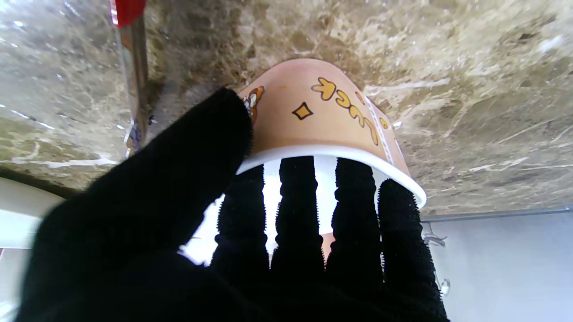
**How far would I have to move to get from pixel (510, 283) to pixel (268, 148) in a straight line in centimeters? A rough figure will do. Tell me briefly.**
As the crow flies, pixel (510, 283) to pixel (268, 148) is 53 centimeters.

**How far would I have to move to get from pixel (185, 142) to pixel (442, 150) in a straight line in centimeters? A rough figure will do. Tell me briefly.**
As the crow flies, pixel (185, 142) to pixel (442, 150) is 22 centimeters.

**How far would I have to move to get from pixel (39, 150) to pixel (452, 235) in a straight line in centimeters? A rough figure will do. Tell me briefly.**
As the crow flies, pixel (39, 150) to pixel (452, 235) is 58 centimeters.

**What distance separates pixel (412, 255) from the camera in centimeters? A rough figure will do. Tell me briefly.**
The estimated depth of pixel (412, 255) from the camera is 11 centimeters.

